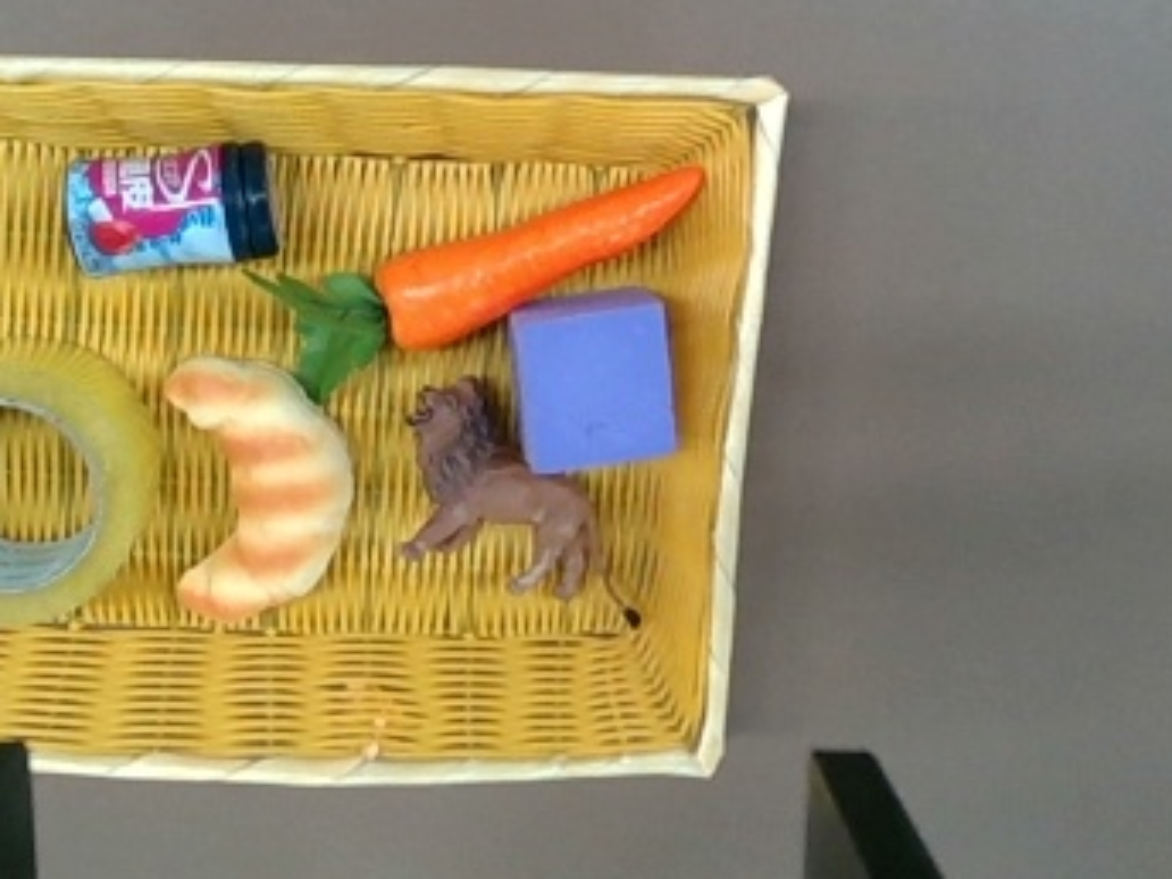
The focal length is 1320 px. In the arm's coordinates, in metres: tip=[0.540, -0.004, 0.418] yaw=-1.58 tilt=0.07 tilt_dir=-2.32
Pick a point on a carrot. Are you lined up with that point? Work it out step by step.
Carrot: pixel (437, 294)
Where the gripper would land: (432, 298)
Offset right in the image ≈ 0.002 m
Offset up in the image ≈ 0.002 m
Image right, in the arm's axes = (cos(yaw), sin(yaw)) = (cos(-1.58), sin(-1.58)) = (-0.009, -1.000)
Image up, in the arm's axes = (-sin(yaw), cos(yaw)) = (1.000, -0.009)
Move = offset right * image right + offset up * image up = 0.002 * (-0.009, -1.000) + 0.002 * (1.000, -0.009) = (0.002, -0.002) m
New position = tip + move = (0.540, -0.004) + (0.002, -0.002) = (0.542, -0.006) m
Distance to move = sqrt(0.002^2 + (-0.002)^2) = 0.003 m
Lined up (within 0.02 m)? 0.003 < 0.02, so yes
